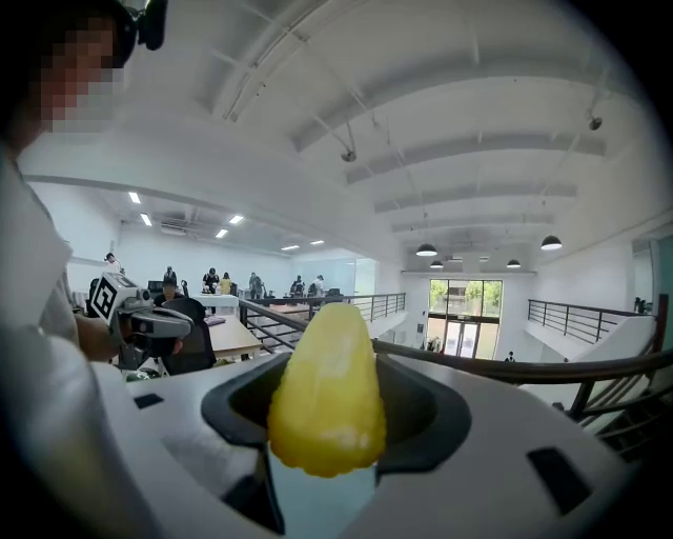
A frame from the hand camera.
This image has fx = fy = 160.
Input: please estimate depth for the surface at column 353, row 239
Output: Approx. 383.4 cm.
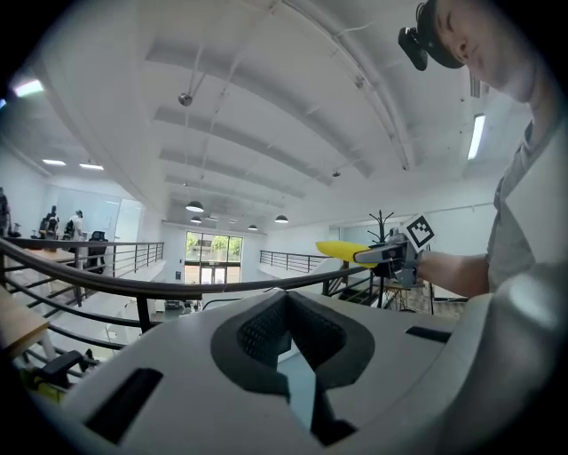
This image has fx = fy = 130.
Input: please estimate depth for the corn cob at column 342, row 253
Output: Approx. 30.6 cm.
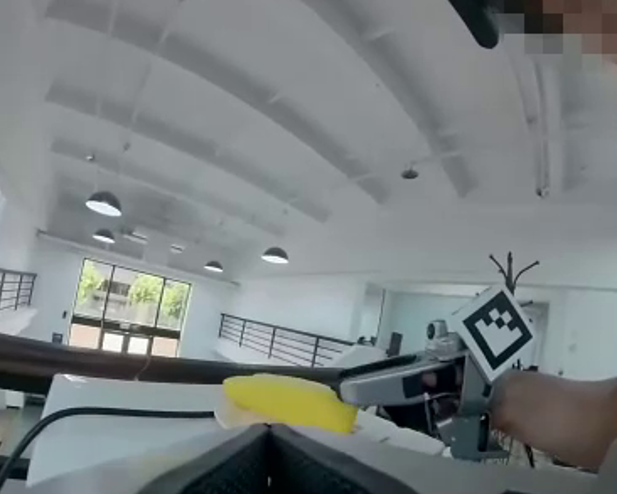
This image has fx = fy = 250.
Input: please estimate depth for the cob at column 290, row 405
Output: Approx. 24.4 cm.
